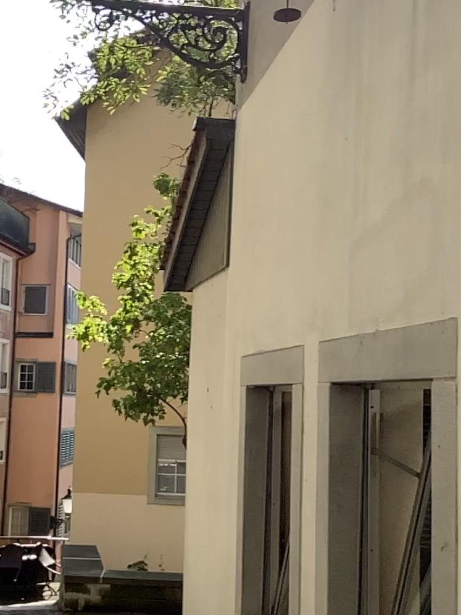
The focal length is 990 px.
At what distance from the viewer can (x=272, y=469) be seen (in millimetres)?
4913

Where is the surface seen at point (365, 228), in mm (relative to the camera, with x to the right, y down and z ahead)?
(439, -259, 3285)

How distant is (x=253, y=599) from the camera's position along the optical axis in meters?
5.00

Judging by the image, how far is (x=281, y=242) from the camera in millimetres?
4356

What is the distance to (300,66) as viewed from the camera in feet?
13.8

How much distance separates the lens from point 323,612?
3.60m

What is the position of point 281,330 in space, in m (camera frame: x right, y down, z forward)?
(0.22, 0.10, 4.22)

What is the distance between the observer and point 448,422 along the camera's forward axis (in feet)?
8.24

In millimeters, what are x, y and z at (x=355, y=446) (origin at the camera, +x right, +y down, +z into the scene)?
(460, 512, 3690)

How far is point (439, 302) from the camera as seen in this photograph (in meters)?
2.60

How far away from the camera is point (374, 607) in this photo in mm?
3602

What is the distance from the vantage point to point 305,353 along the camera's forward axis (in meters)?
3.86
